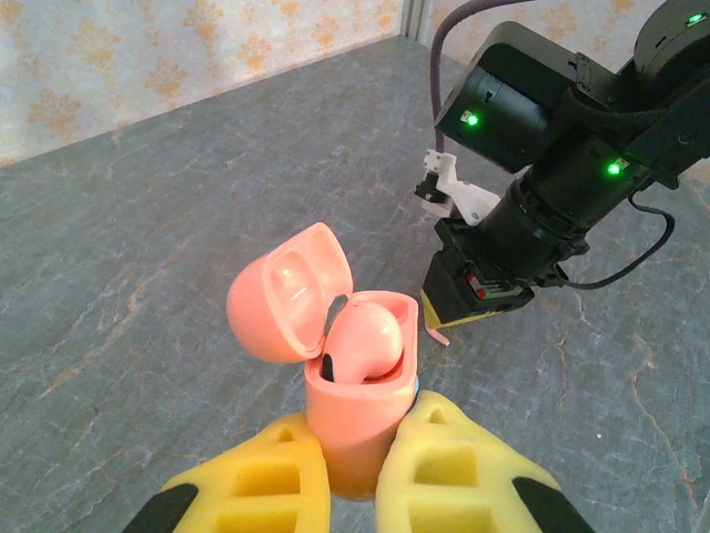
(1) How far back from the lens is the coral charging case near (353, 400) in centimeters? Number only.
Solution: 7.4
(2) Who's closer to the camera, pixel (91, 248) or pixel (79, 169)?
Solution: pixel (91, 248)
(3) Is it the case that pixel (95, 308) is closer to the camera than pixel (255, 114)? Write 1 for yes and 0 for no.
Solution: 1
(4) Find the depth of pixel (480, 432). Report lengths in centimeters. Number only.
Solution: 7.4
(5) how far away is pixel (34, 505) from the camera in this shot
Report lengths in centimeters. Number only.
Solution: 28.7
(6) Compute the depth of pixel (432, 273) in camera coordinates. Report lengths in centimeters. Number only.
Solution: 34.9
